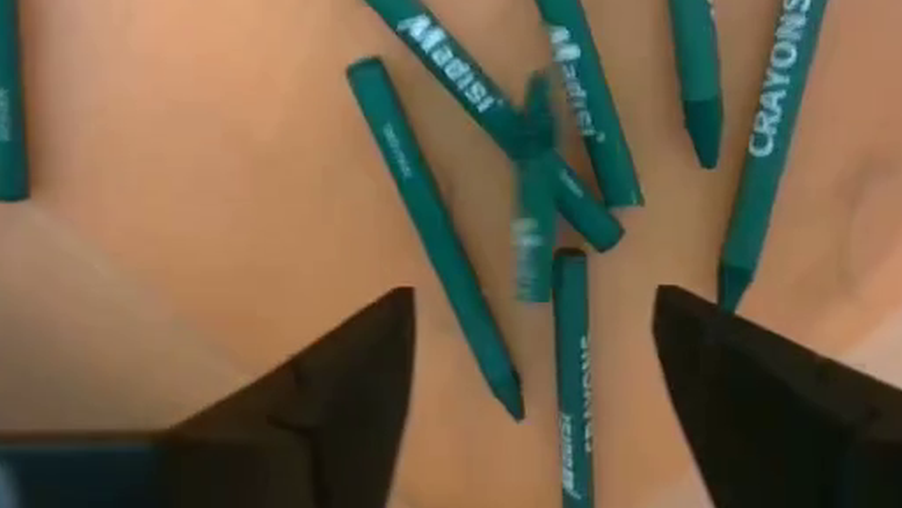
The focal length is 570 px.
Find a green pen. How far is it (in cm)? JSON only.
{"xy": [370, 81], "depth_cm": 11.1}
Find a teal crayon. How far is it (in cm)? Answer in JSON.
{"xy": [7, 192], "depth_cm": 12.1}
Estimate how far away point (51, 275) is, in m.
0.132
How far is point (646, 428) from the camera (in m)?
0.140
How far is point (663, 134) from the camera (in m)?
0.119
